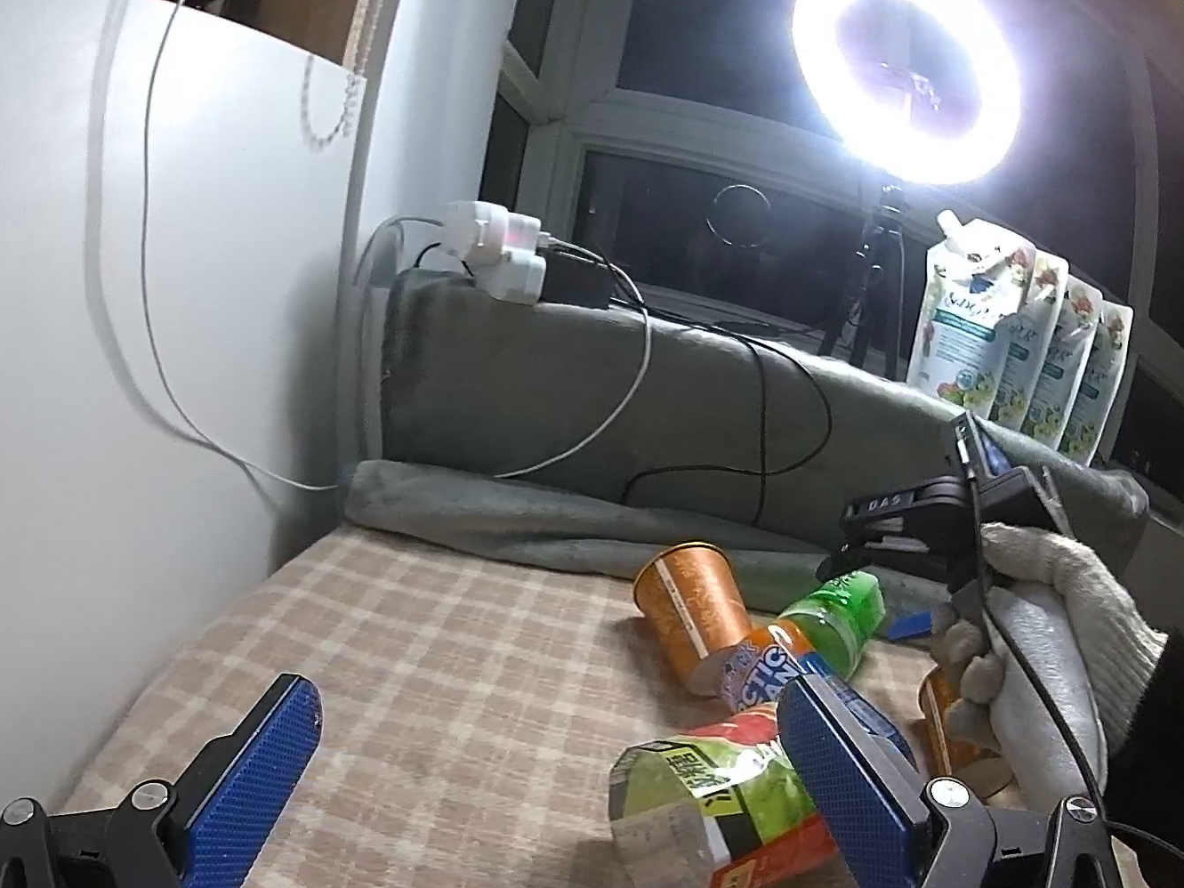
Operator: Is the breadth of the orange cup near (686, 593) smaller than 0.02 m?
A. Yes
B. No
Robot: B
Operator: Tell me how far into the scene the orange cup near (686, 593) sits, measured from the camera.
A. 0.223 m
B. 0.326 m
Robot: B
